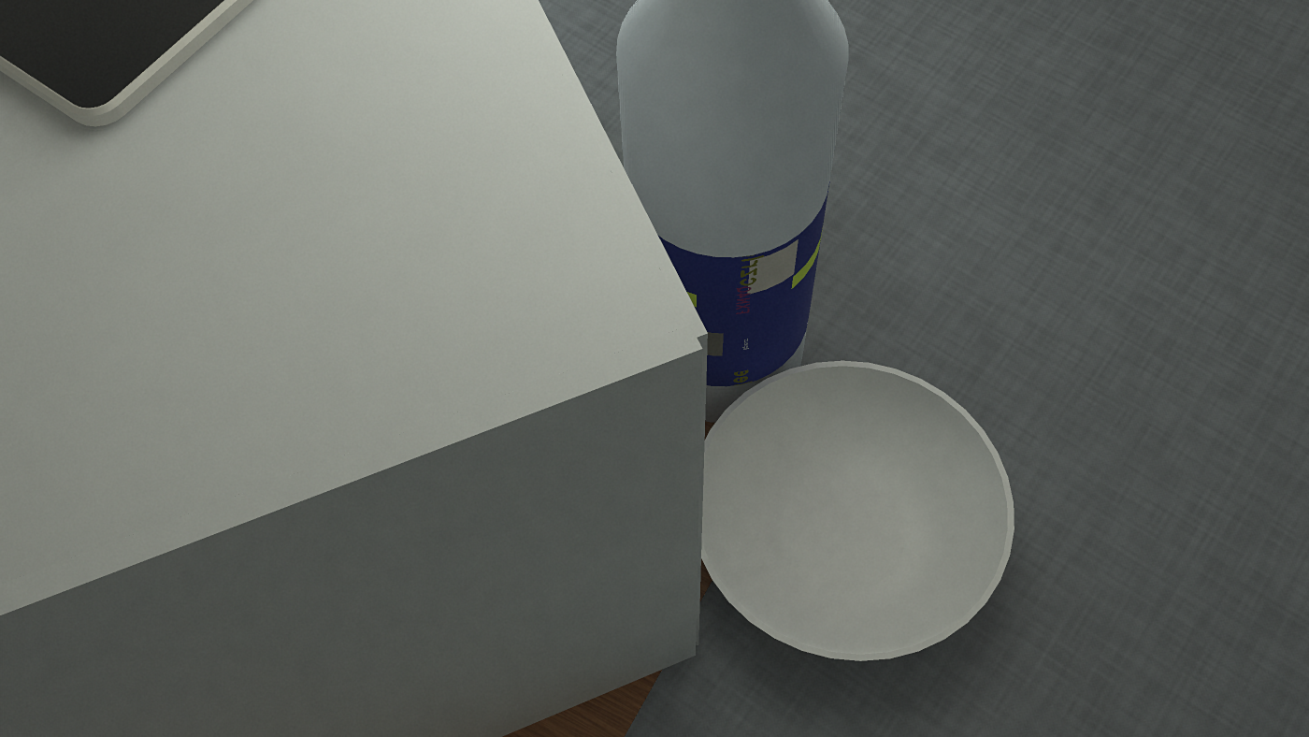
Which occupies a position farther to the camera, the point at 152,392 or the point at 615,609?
the point at 615,609

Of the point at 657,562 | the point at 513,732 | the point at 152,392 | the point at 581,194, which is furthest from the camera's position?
the point at 513,732

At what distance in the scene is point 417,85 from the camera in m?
0.437

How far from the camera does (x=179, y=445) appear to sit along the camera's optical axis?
37.8cm

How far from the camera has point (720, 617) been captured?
65.9cm

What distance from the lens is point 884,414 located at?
0.685 meters

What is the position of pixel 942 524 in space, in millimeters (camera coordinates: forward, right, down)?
(669, 139, 75)

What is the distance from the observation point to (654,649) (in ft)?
2.018

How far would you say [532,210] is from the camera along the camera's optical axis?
413 millimetres

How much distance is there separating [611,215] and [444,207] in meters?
0.050

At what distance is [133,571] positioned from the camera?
1.196 feet

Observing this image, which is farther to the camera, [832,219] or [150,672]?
[832,219]

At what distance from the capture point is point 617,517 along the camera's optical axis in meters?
0.468

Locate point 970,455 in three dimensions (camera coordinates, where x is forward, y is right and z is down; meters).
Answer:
(0.663, 0.152, 0.042)

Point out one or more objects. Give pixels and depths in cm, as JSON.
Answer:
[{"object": "bowl", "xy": [854, 511], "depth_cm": 67.8}]

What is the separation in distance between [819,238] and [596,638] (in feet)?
0.651

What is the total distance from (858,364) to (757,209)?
15.7 cm

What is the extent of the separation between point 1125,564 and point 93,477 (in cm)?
48.4
